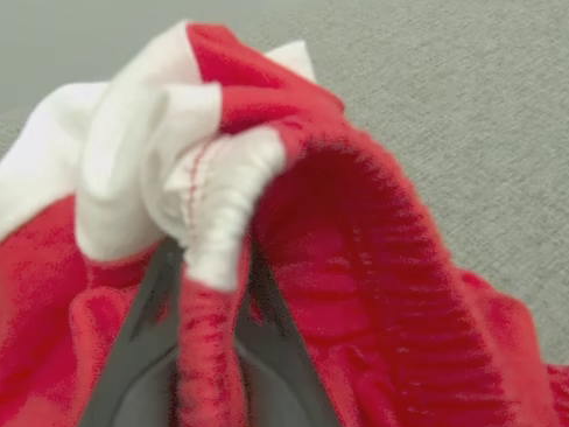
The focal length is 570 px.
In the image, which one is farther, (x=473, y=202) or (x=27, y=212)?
(x=473, y=202)

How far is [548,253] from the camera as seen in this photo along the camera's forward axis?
19.8cm

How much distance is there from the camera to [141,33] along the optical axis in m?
0.598

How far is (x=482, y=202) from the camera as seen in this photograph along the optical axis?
0.701ft

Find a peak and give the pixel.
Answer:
(209, 174)

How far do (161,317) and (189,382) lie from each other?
13 millimetres

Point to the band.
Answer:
[203, 371]

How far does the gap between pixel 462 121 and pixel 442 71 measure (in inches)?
1.67

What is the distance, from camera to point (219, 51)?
10.1 cm

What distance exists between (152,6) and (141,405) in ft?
1.938

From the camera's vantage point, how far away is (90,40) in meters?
0.560

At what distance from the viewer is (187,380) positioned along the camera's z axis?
0.073m

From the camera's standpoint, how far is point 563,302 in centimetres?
18.4

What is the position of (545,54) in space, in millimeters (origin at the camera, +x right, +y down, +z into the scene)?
(125, -78, 302)

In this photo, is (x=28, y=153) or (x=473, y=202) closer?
(x=28, y=153)

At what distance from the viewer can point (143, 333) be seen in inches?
3.09

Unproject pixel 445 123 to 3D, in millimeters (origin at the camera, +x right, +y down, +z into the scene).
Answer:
(65, -37, 249)

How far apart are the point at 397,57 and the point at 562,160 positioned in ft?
0.305
